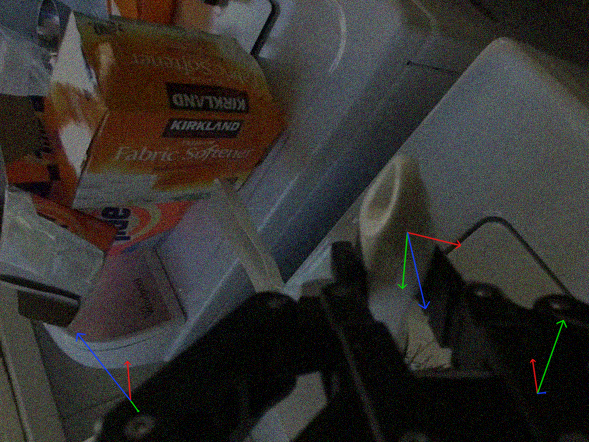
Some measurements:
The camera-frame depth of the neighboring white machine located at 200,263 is 631 millimeters.
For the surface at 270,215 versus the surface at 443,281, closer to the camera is the surface at 443,281.
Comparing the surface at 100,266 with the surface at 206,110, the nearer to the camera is the surface at 206,110.
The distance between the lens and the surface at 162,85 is 367 millimeters.
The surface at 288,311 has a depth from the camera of 117 millimeters.
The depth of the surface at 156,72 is 369 millimeters.
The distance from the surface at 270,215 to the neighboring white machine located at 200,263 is 176 millimeters.
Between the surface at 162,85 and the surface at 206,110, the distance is 41 millimeters.
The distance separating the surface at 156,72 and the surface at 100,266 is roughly 228 millimeters.
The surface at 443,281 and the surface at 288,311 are 54 millimeters apart.
